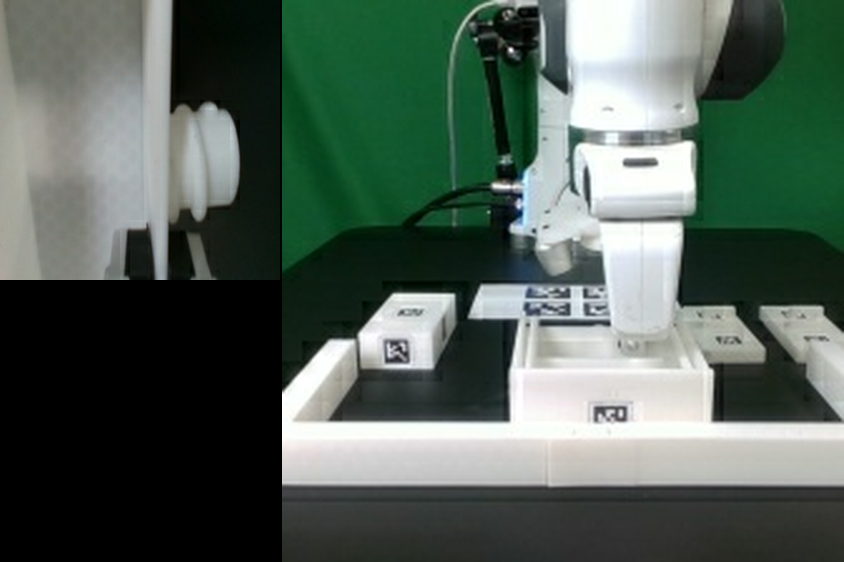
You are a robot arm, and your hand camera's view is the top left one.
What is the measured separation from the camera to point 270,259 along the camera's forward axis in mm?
157

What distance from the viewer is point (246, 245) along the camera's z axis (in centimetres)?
15.3

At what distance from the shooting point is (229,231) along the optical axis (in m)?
0.149

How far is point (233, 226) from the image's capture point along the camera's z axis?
14.9 cm

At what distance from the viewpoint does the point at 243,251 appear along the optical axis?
0.154 meters

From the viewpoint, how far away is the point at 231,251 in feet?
0.503
